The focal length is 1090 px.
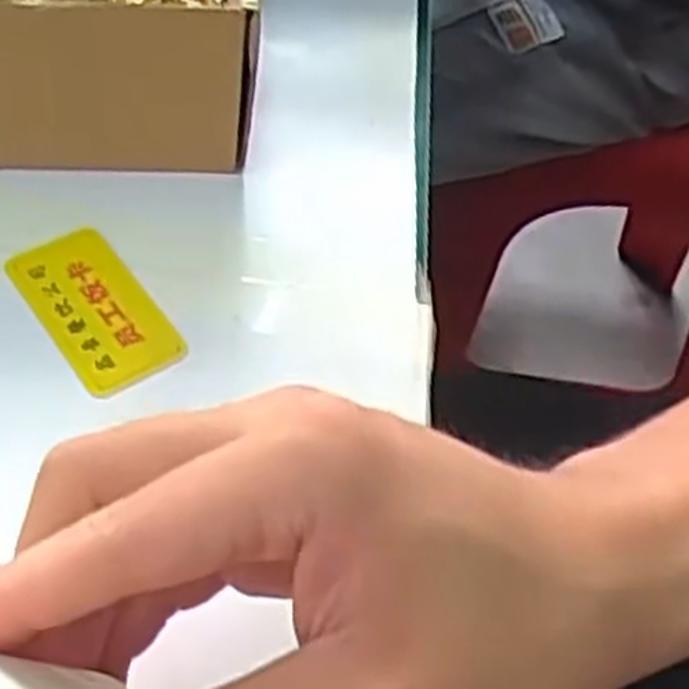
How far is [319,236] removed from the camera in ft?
1.25

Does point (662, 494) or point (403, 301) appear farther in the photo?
point (403, 301)

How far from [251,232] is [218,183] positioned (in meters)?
0.03

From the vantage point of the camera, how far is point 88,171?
391mm

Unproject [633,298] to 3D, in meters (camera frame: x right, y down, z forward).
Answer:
(0.344, -0.058, 1.367)

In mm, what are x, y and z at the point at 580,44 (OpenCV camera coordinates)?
(164, -211, 777)

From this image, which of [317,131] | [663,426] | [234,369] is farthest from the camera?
[317,131]

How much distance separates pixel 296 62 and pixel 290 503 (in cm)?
28.1

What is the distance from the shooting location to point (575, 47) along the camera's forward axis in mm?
776

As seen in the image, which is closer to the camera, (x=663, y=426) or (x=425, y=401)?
(x=663, y=426)

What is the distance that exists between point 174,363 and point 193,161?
0.09m

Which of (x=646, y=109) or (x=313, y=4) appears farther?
(x=646, y=109)

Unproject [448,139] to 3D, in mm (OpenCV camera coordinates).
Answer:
(72, -144, 773)

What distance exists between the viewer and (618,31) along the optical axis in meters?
0.78

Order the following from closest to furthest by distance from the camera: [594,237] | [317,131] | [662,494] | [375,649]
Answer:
[375,649] → [662,494] → [317,131] → [594,237]

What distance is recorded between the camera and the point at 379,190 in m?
0.40

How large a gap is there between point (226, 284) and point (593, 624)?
0.18 meters

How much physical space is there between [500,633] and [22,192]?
245mm

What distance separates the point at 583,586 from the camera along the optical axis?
228 mm

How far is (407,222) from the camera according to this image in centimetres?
39.1

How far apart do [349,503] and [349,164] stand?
8.72 inches

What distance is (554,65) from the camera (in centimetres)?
77.8

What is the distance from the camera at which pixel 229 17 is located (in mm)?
344
